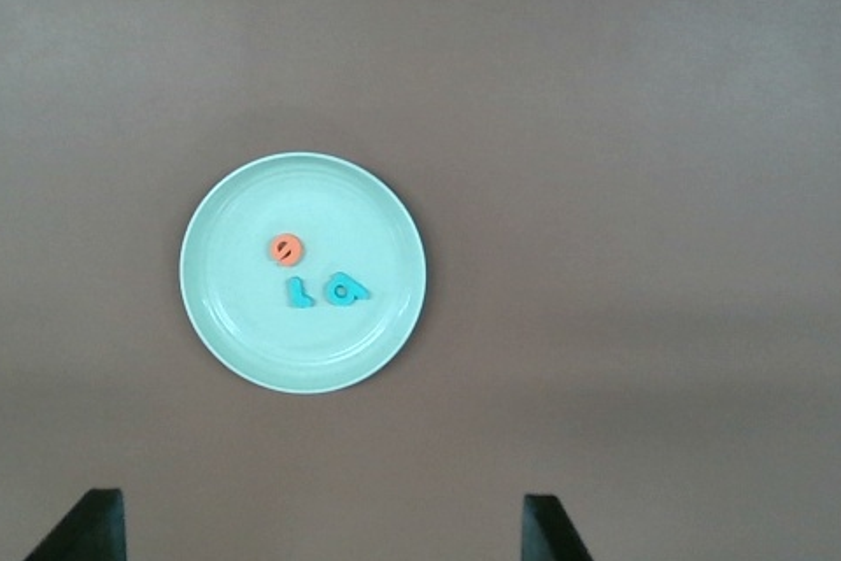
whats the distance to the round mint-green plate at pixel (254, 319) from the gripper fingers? 41.7 centimeters from the fingertips.
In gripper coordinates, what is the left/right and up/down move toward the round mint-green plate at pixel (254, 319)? Go 8.6 centimeters left and 3.6 centimeters down.
